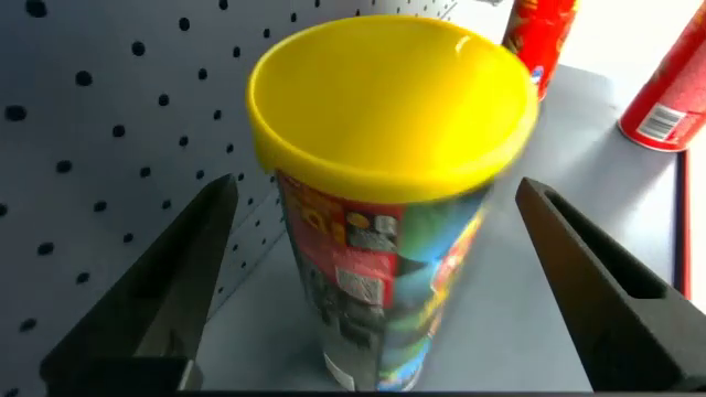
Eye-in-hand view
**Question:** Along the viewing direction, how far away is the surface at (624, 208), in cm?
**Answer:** I'd estimate 32.5 cm.

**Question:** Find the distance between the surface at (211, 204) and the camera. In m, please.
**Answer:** That's 0.107 m.

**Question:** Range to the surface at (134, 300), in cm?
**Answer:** It's about 7.7 cm away.

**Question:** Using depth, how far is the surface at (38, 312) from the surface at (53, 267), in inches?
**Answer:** My estimate is 0.9 in.

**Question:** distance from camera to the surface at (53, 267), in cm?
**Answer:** Depth: 16.1 cm.

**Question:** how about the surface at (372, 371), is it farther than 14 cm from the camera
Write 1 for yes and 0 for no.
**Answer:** 1

